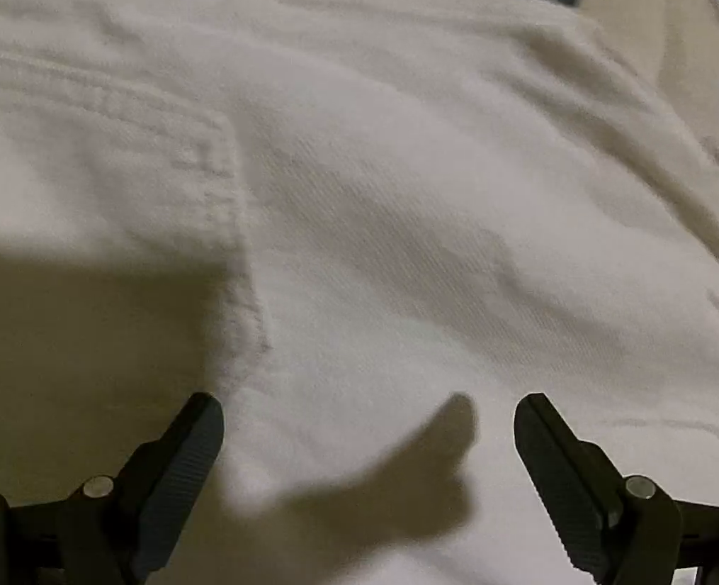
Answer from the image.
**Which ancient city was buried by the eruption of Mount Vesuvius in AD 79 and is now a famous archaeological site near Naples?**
The ancient city was Pompeii.

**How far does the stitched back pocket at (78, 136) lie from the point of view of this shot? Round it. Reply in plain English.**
The z-distance from the camera to the stitched back pocket at (78, 136) is 10 cm.

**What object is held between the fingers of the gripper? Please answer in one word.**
Nothing

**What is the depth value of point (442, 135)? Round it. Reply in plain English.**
Relative to the camera, point (442, 135) sits at a depth of 12 cm.

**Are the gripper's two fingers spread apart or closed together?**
Spread apart

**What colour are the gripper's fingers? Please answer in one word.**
Black

